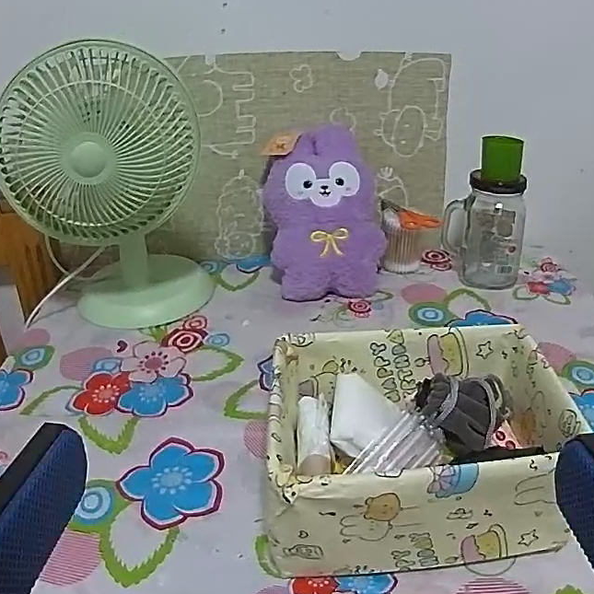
Horizontally, relative to the green lid, is the purple plush toy left or right in the picture?
A. left
B. right

A

In the frame, is the green desk fan to the right or to the left of the yellow cartoon-print fabric box near [415, 518]?
A. right
B. left

B

In the image, to move the green desk fan to the yellow cartoon-print fabric box near [415, 518], is the direction down or up?
A. down
B. up

A

Is the purple plush toy supposed to come closer to the camera or go farther from the camera to get to the yellow cartoon-print fabric box near [415, 518]?
A. closer
B. farther

A

The yellow cartoon-print fabric box near [415, 518] stays where it is. Does the purple plush toy need to move up or down in the image to get there?
A. down
B. up

A

To reach where the green lid sits, must the yellow cartoon-print fabric box near [415, 518] move closer to the camera or farther from the camera?
A. farther
B. closer

A

Is the yellow cartoon-print fabric box near [415, 518] at a smaller or larger distance from the camera than the green desk fan? Choose closer or farther.
A. closer
B. farther

A

Is the purple plush toy under 80 mm wide?
A. No
B. Yes

A

